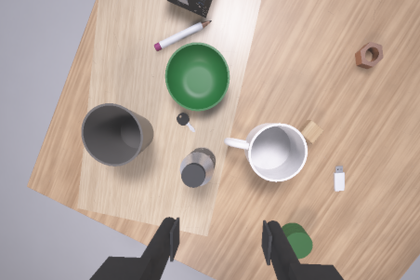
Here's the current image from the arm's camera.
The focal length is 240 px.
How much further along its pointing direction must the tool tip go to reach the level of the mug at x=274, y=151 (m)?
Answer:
0.245 m.
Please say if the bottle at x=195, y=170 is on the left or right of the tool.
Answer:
Left.
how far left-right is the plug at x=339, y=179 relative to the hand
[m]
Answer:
Right by 0.201 m.
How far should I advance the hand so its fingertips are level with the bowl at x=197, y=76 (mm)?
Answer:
247 mm.
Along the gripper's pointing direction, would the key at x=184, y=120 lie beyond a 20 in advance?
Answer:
No.
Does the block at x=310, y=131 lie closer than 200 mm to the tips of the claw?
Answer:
No.
